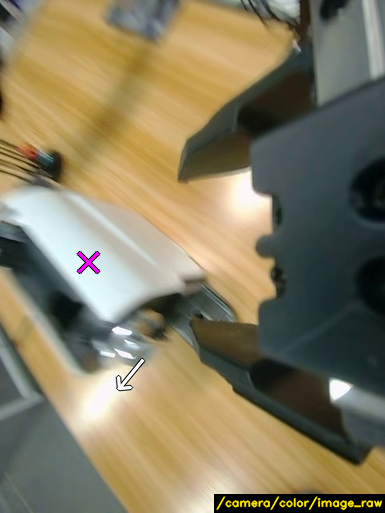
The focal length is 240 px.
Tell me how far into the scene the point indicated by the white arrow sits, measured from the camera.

About 426 mm.

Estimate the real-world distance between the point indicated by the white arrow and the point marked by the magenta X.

Around 317 mm.

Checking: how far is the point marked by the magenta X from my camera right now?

The point marked by the magenta X sits about 220 mm away.

